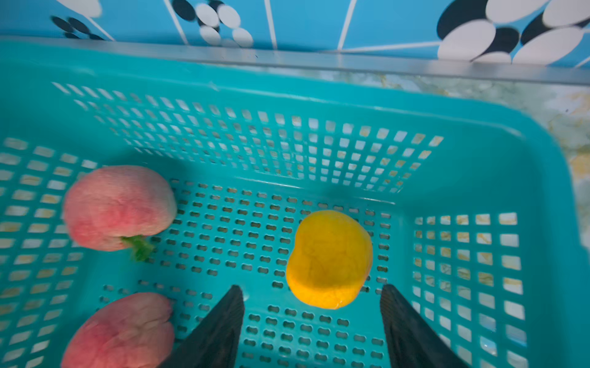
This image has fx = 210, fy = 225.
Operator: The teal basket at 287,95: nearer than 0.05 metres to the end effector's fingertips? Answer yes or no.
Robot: No
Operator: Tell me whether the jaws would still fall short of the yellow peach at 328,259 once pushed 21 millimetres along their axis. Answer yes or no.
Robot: Yes
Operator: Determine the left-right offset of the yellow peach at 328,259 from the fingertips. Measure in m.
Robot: Right 0.014 metres
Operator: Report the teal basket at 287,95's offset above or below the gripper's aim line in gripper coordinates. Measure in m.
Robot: Up 0.076 metres
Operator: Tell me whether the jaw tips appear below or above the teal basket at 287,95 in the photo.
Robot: Below
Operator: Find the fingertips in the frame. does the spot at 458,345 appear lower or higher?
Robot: Lower
